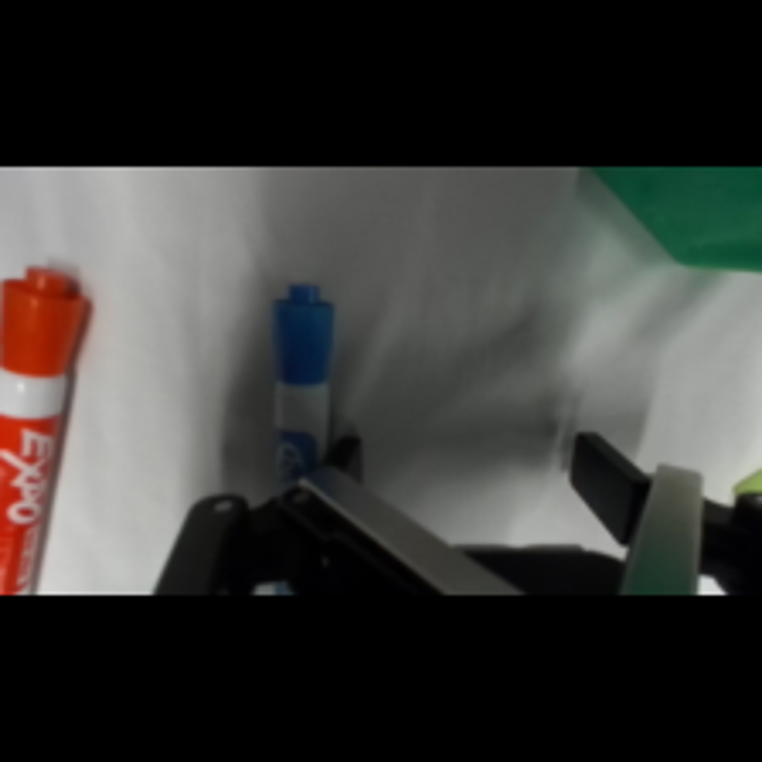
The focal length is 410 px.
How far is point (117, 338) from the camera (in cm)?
12.7
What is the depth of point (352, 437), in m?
0.142
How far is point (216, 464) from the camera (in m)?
0.143
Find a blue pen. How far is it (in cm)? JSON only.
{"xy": [304, 321], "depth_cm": 12.5}
